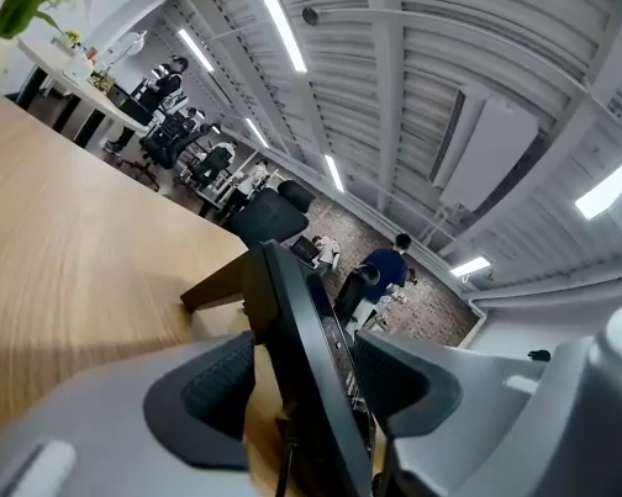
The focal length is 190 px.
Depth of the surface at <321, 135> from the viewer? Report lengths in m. I'd estimate 3.59 m.
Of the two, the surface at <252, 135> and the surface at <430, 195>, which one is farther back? The surface at <252, 135>, it's more distant.
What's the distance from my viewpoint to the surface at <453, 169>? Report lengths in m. 1.80 m.
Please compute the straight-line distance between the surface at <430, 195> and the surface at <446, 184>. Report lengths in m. It comes to 0.88 m.
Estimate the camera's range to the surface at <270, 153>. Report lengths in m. I'd estimate 5.21 m.
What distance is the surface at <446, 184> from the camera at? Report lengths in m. The surface at <446, 184> sits about 2.08 m away.
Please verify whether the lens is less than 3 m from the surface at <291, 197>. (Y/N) Y
